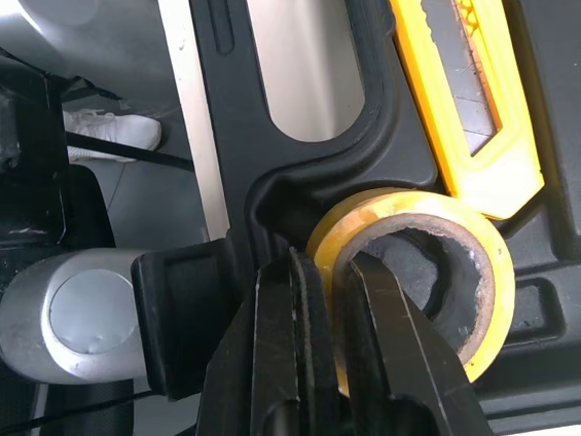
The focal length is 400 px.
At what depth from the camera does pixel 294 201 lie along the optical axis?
105mm

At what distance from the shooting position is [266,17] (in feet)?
0.422

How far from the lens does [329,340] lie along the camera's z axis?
0.211ft

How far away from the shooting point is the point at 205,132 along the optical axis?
129 mm

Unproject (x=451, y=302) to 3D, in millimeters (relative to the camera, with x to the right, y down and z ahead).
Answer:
(39, 20, 96)

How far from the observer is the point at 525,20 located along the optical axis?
4.10 inches

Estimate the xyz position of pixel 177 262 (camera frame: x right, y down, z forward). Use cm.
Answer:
(-2.6, 1.0, 9.1)

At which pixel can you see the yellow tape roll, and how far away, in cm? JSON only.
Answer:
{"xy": [418, 213], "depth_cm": 8.7}

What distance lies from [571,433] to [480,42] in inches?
4.10

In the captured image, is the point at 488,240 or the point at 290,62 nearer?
the point at 488,240

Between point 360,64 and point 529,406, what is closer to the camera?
point 529,406

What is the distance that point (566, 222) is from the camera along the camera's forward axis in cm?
9.8

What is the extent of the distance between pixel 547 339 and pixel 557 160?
46 mm

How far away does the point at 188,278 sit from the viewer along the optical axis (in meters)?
0.092

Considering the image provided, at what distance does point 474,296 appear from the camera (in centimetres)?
9.1

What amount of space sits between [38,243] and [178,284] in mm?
290
